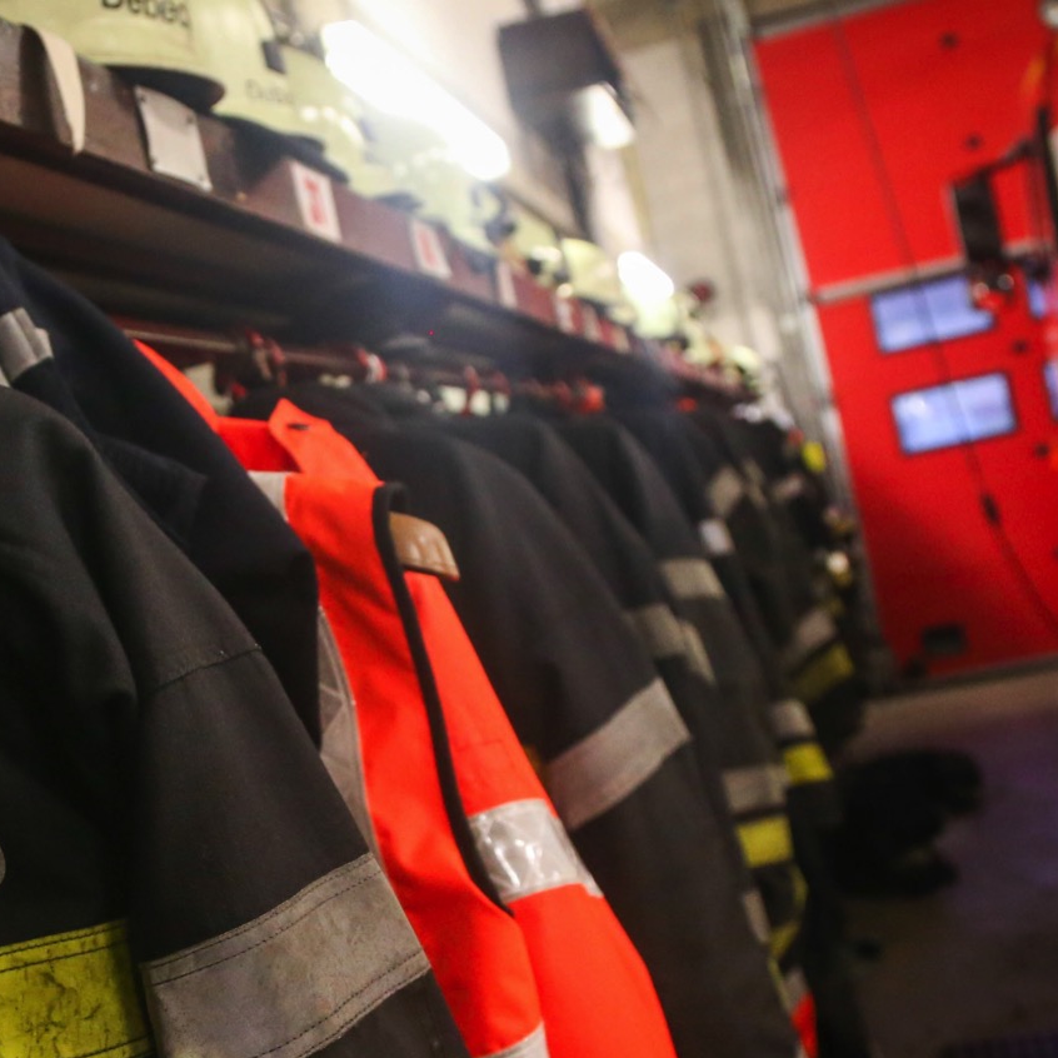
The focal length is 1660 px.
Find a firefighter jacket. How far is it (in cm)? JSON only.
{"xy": [642, 852], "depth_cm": 128.2}
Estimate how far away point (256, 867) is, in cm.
83.5
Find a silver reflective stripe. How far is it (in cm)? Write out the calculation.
Pixel: (279, 983)
Edges: (161, 1056), (402, 909)
Apparent span = √((402 − 161)² + (1056 − 909)²) = 282 px
True span ≈ 14.2 cm
Distance from the camera = focal length × true span ÷ apparent span = 1660 × 14.2 ÷ 282 = 83.6 cm
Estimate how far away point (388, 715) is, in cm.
106.0
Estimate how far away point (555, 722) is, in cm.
129.1
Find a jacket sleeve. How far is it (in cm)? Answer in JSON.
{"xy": [253, 931], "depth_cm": 83.1}
